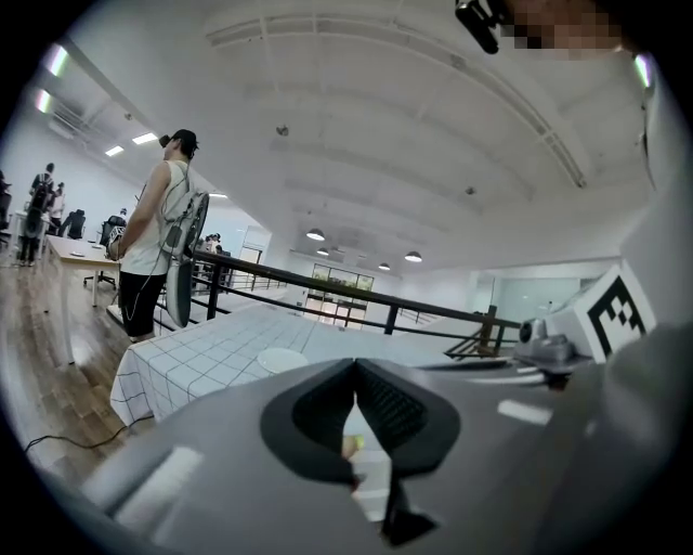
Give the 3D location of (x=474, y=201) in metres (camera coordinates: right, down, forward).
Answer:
(2.704, -1.628, 2.878)

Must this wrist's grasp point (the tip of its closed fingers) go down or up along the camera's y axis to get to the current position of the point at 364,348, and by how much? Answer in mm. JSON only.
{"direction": "down", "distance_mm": 283}

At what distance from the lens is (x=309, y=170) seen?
126.39 inches

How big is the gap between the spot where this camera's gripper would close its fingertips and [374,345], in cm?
75.0

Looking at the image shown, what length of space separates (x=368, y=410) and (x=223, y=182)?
11.211 feet

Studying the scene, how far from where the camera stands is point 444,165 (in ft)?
7.69

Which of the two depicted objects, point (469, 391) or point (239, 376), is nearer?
point (469, 391)

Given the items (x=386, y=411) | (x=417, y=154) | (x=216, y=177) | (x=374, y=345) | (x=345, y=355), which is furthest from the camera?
(x=417, y=154)

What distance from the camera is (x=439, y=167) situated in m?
2.43

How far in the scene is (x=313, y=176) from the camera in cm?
336.6

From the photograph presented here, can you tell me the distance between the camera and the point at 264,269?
1.02m

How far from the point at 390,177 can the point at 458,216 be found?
2.00 metres

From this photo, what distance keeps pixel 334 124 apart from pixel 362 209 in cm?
236.8

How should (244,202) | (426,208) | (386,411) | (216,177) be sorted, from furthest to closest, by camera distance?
(426,208), (244,202), (216,177), (386,411)

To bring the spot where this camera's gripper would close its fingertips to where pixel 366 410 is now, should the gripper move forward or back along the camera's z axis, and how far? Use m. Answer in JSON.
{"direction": "back", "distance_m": 0.023}

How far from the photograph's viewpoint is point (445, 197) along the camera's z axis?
3.11 meters

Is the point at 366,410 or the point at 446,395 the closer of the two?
the point at 446,395

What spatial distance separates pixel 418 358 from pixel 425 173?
327.6cm

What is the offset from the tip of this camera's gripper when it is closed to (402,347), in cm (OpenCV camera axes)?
(27.6, 34.4, 72.7)

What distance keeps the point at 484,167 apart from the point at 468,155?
1.278ft

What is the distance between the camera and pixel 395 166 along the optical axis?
2729 mm

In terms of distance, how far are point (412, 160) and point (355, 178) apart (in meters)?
1.26

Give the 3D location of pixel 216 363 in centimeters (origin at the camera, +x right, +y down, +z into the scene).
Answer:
(-33.1, 21.7, 30.4)

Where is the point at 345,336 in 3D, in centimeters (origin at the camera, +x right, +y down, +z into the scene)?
(-2.5, 31.9, 82.1)

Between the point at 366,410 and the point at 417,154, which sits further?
the point at 417,154

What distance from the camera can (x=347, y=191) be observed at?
3.74m

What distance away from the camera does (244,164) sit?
7.583 feet
